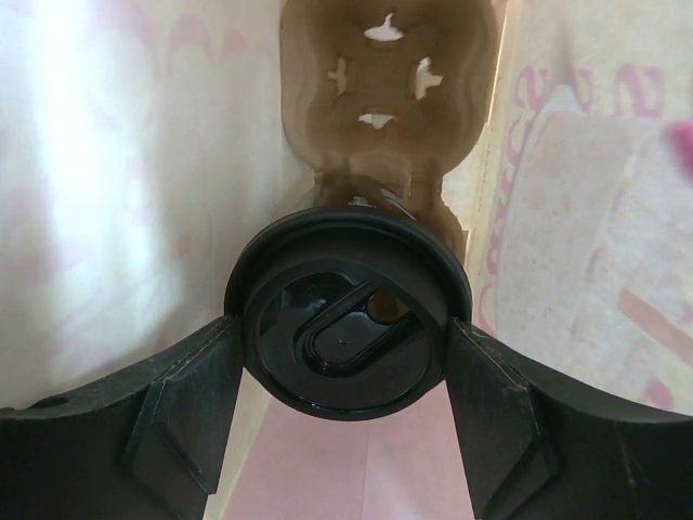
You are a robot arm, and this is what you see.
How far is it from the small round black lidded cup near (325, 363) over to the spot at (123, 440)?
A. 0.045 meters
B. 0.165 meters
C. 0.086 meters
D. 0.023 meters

C

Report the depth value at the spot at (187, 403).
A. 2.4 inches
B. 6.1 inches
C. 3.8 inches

C

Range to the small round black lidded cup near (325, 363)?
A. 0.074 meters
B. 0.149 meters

B

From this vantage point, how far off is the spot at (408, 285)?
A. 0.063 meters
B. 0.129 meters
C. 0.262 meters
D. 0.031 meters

B

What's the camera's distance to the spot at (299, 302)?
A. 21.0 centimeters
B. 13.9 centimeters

B

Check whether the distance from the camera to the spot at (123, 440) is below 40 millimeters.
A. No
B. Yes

A

